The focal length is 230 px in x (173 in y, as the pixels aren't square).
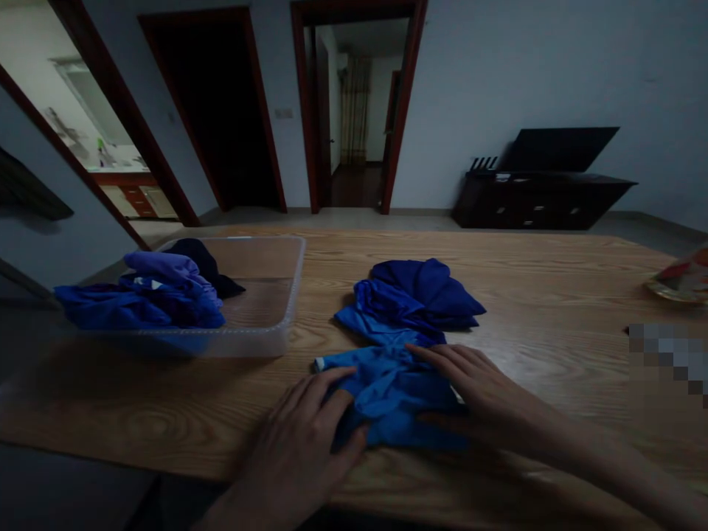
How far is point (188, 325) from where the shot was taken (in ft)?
1.06

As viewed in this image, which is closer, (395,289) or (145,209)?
(395,289)

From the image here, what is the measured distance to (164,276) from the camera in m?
0.32

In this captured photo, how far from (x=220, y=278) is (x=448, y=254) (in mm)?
618

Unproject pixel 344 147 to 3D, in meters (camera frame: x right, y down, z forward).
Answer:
(-0.261, -4.097, 5.875)

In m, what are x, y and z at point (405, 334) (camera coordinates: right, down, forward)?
(0.083, 0.152, 0.390)

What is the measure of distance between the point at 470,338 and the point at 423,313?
100 mm

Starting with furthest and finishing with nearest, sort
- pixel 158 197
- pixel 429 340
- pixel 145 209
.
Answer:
pixel 145 209 > pixel 158 197 > pixel 429 340

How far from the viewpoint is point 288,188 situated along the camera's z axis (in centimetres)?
252.5

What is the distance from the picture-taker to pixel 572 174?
7.050ft

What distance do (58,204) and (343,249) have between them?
191.1 centimetres

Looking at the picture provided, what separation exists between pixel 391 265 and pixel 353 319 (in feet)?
0.68

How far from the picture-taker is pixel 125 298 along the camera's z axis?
25.1 cm

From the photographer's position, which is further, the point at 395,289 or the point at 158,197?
the point at 158,197

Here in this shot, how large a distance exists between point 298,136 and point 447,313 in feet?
8.40

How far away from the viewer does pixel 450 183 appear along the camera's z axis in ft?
7.91

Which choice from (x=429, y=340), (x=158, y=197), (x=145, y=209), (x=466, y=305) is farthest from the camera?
(x=145, y=209)

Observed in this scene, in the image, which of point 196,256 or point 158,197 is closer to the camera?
point 196,256

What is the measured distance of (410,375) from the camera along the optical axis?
29.1 cm

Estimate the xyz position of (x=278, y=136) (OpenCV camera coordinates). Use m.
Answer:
(-0.746, -1.686, 2.138)

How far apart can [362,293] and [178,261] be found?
32.4cm

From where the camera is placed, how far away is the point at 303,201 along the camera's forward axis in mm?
2631

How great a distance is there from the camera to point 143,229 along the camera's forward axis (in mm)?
2686
